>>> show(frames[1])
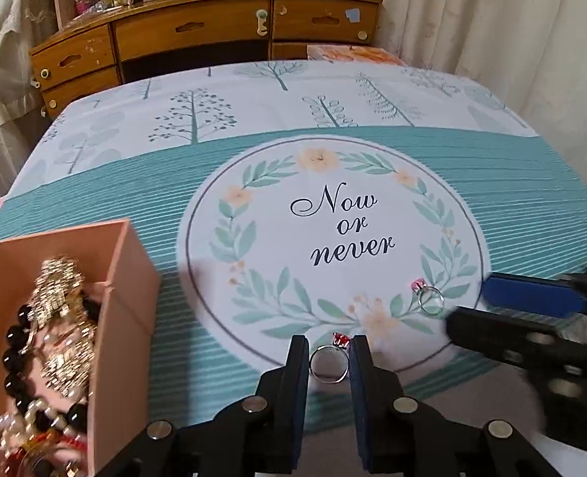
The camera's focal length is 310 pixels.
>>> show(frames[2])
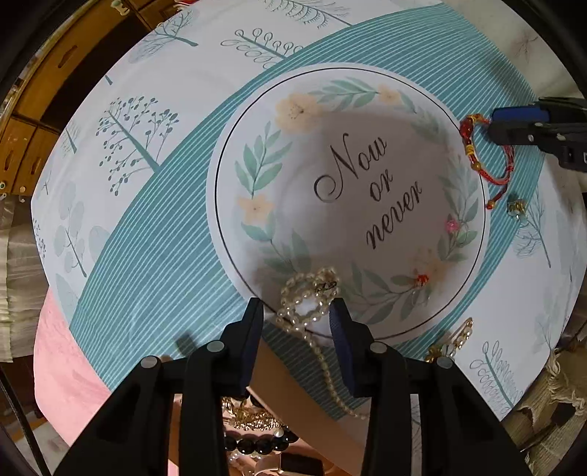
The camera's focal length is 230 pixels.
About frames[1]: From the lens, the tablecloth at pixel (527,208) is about 8.6 in away.
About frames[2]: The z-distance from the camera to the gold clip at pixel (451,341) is 5.1 in.
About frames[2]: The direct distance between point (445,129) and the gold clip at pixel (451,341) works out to 6.3 in.
